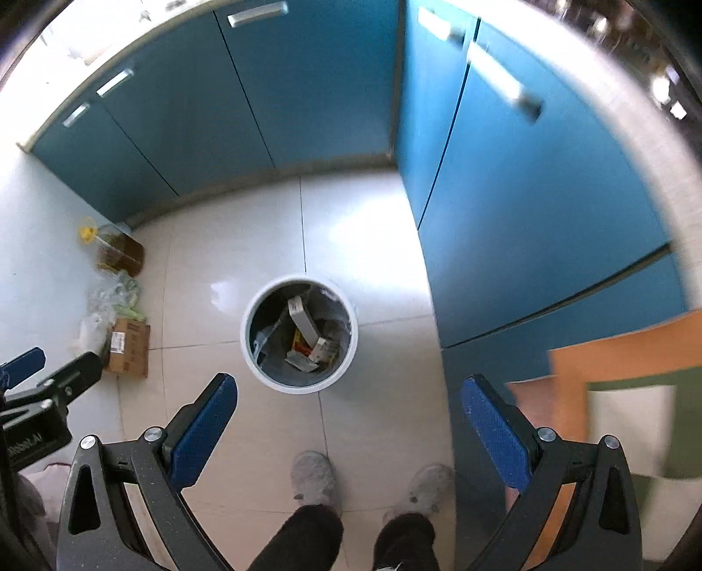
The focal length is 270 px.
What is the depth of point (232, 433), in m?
0.710
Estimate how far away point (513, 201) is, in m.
0.253
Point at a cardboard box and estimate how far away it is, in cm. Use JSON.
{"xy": [130, 336], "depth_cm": 69.7}
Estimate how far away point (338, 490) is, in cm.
65.3
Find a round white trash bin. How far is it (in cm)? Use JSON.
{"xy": [266, 324], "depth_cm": 60.0}
